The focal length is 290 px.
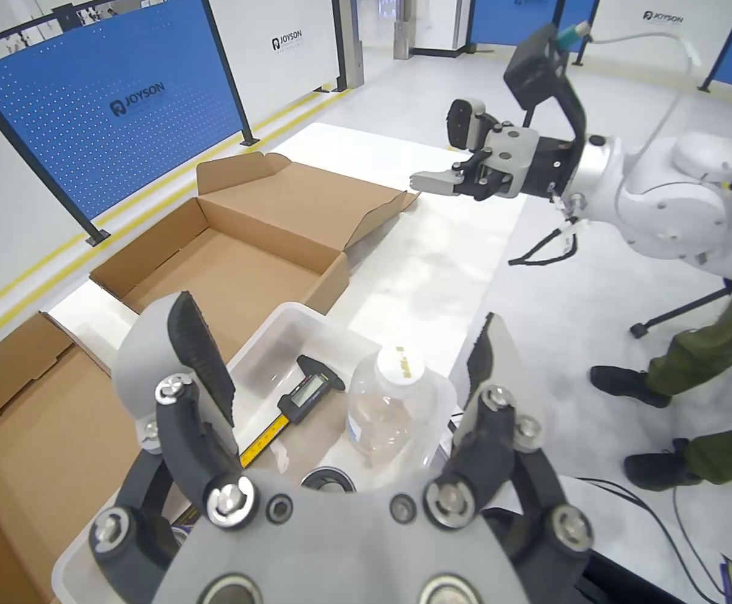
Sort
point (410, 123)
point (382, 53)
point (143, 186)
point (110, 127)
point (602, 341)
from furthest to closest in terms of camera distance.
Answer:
point (382, 53) > point (410, 123) > point (143, 186) > point (110, 127) > point (602, 341)

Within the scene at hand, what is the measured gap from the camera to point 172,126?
200.2cm

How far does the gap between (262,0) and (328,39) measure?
3.165 feet

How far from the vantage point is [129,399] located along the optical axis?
0.082 meters

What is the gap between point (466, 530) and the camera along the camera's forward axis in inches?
2.22

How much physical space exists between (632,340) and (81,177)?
3.058 metres

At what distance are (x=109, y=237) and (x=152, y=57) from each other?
1224mm

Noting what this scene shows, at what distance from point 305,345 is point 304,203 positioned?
0.911 feet

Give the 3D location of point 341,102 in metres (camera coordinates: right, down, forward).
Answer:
(-0.260, -2.130, 3.056)

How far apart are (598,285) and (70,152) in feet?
9.712

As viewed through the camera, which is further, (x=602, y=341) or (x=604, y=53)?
(x=604, y=53)

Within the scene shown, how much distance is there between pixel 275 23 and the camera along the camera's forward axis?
2.398 m

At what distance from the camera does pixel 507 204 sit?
570 millimetres

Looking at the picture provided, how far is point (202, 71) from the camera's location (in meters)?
2.031

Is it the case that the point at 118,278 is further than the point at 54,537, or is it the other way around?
the point at 118,278

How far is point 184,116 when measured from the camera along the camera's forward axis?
2045 mm

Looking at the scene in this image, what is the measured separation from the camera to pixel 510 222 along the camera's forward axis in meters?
0.537

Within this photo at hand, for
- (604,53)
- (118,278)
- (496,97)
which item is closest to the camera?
(118,278)

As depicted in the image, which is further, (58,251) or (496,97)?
(496,97)

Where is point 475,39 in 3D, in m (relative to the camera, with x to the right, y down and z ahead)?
(1.496, -3.564, 3.827)

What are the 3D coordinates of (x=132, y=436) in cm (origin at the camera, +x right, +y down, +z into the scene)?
(-27.6, 16.0, 31.6)

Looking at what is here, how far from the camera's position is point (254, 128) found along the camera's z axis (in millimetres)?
2672

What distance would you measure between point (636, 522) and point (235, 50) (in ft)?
11.101
